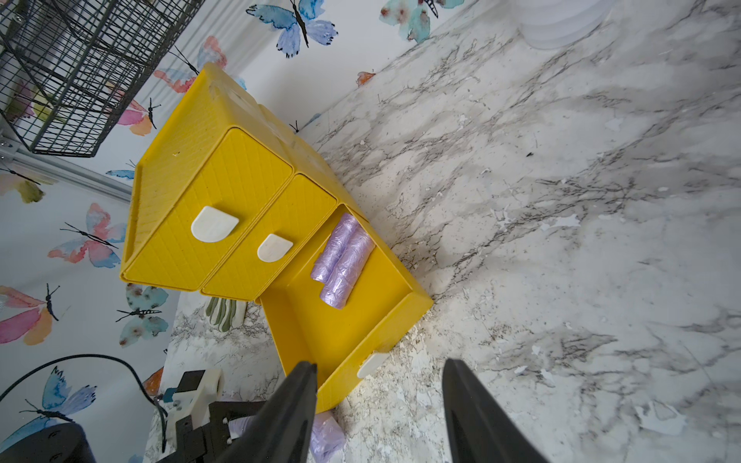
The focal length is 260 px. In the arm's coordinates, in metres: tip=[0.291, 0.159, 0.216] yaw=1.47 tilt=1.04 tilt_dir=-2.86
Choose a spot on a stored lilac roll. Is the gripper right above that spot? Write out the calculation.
Stored lilac roll: at (340, 235)
Where the gripper would land: (487, 373)
Gap right in the image ≈ -0.159 m
Gap up in the image ≈ 0.160 m
Image right, in the arm's axes = (cos(yaw), sin(yaw)) = (cos(1.47), sin(1.47)) = (0.101, 0.995)
Image up, in the arm's axes = (-sin(yaw), cos(yaw)) = (-0.995, 0.101)
Move = gap right · image right + gap up · image up = -0.159 · (0.101, 0.995) + 0.160 · (-0.995, 0.101) = (-0.175, -0.142) m
Goal = tip + move = (0.291, 0.159) + (-0.175, -0.142) = (0.116, 0.017) m
Distance to move = √((-0.175)² + (-0.142)²) = 0.225 m
Lined up (within 0.02 m)? 0.225 ≥ 0.02, so no
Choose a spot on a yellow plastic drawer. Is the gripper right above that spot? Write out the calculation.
Yellow plastic drawer: at (243, 174)
Where the gripper would land: (487, 373)
Gap right in the image ≈ -0.155 m
Gap up in the image ≈ 0.156 m
Image right, in the arm's axes = (cos(yaw), sin(yaw)) = (cos(1.47), sin(1.47)) = (0.101, 0.995)
Image up, in the arm's axes = (-sin(yaw), cos(yaw)) = (-0.995, 0.101)
Move = gap right · image right + gap up · image up = -0.155 · (0.101, 0.995) + 0.156 · (-0.995, 0.101) = (-0.171, -0.138) m
Goal = tip + move = (0.291, 0.159) + (-0.171, -0.138) = (0.120, 0.021) m
Distance to move = √((-0.171)² + (-0.138)²) = 0.220 m
Lined up (within 0.02 m)? 0.220 ≥ 0.02, so no
